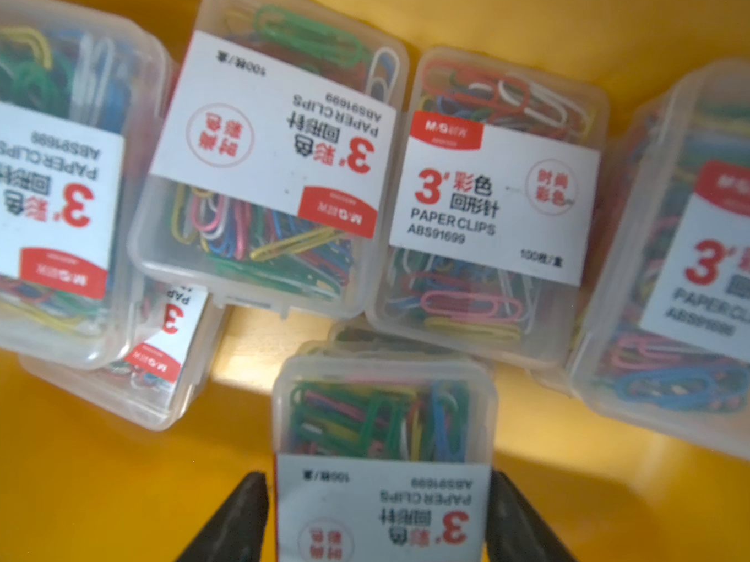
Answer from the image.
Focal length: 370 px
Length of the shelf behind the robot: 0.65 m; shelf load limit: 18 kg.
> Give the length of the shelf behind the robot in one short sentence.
The shelf behind the robot is 0.65 m long.
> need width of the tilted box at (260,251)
about 4.8 cm
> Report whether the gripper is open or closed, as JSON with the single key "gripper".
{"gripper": "open"}
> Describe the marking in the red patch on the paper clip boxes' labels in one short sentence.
The red patch has a white M&G logo on it.
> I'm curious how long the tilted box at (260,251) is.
about 7.0 cm
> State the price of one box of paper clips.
Can't tell from the photo.
